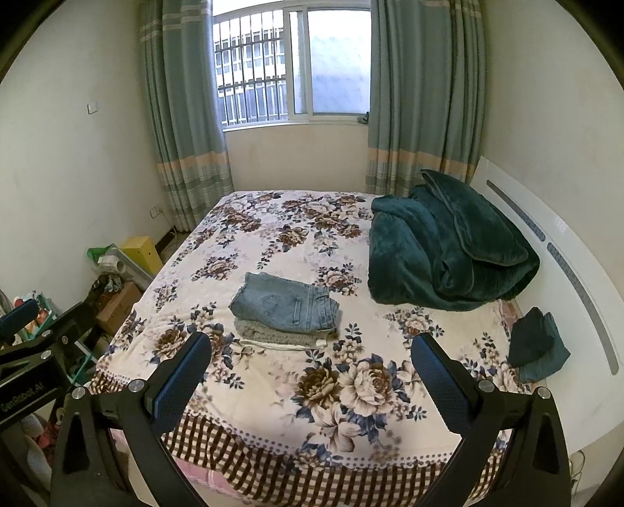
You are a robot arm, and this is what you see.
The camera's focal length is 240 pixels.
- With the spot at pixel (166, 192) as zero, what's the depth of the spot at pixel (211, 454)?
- About -1633 mm
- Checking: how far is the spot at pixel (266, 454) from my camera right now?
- About 520 mm
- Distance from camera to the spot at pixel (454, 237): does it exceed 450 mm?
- Yep
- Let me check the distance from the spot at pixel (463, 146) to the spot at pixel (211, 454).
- About 2276 mm
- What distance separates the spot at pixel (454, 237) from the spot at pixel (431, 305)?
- About 304 mm
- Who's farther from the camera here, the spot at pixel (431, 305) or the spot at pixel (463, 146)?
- The spot at pixel (463, 146)
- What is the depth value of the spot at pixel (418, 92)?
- About 1261 mm
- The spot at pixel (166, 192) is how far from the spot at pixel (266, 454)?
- About 2505 mm
